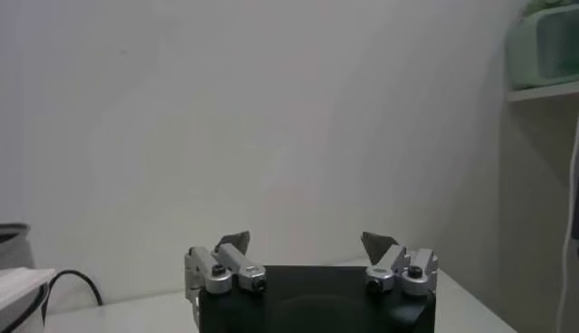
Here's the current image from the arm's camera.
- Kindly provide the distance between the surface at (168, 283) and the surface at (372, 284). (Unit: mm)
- Roughly 536 millimeters.
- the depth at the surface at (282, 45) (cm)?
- Roughly 53.3 centimeters.
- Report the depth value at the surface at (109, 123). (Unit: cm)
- Roughly 53.6 centimeters.
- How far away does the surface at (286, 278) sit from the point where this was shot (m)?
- Roughly 0.154 meters.
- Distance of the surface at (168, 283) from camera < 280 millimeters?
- No.
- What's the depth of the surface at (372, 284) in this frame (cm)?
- Roughly 14.3 centimeters.
